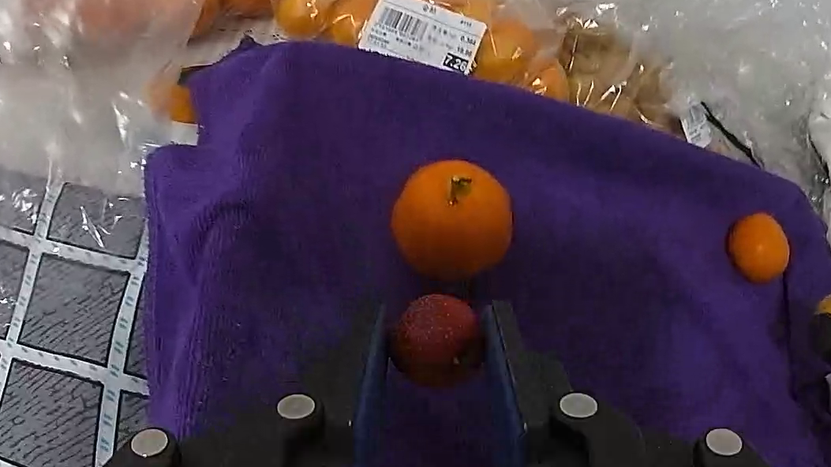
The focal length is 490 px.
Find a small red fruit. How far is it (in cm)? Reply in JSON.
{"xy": [435, 342], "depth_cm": 11.4}
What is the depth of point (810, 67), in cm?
30.3
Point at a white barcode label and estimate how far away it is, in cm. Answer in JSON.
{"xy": [404, 26], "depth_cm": 23.4}
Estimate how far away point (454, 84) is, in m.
0.198
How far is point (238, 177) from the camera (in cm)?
13.4
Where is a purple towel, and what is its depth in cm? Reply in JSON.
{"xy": [268, 222], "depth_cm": 13.5}
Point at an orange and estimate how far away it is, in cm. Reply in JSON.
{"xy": [452, 214], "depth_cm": 15.5}
